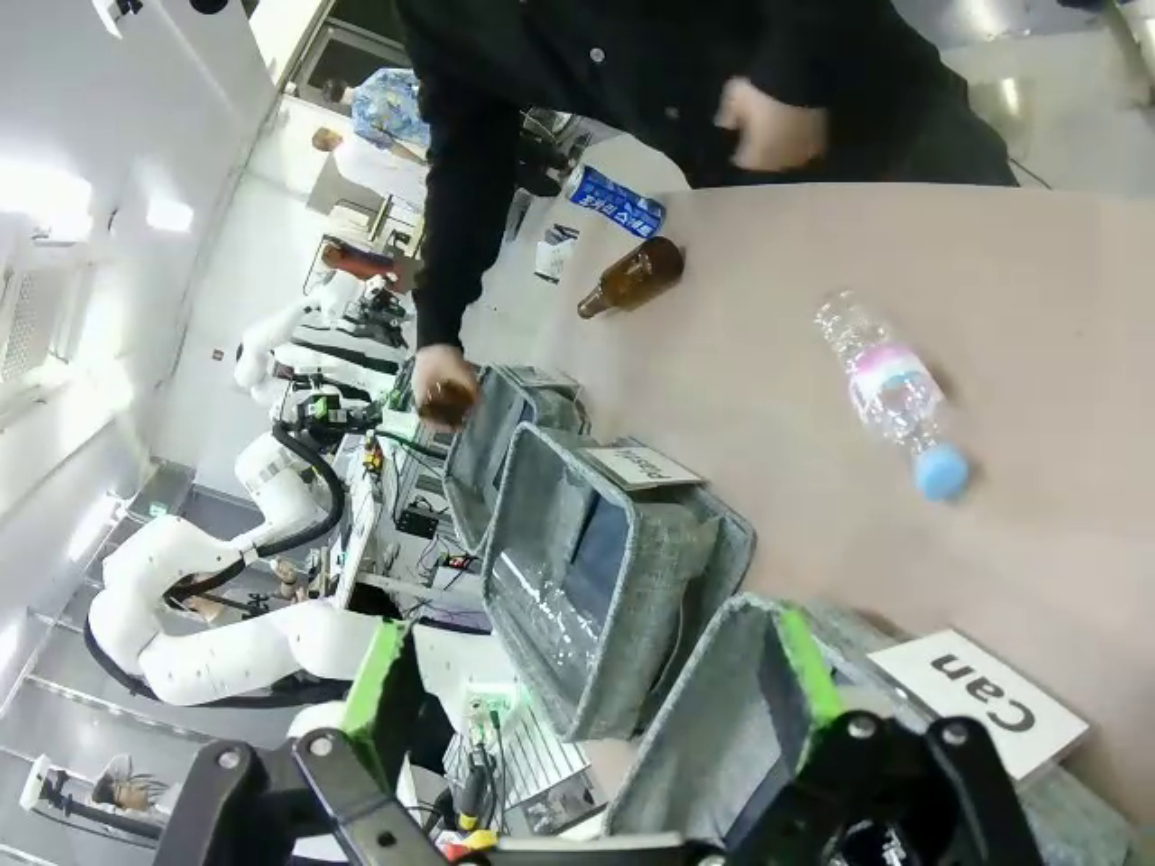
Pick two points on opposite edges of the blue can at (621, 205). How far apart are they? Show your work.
Physical size: about 12.1 cm
Endpoints: (577, 183), (661, 226)
Size in the image = sqrt((661 - 577)^2 + (226 - 183)^2) = 94 px
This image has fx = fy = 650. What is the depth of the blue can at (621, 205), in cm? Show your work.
Depth = focal length * physical size / size in the image = 650 * 12.1 / 94 = 83.7 cm
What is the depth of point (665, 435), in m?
0.67
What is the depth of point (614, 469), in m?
0.57
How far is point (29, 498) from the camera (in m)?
2.89
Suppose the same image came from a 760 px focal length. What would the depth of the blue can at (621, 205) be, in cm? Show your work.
Depth = focal length * physical size / size in the image = 760 * 12.1 / 94 = 97.8 cm
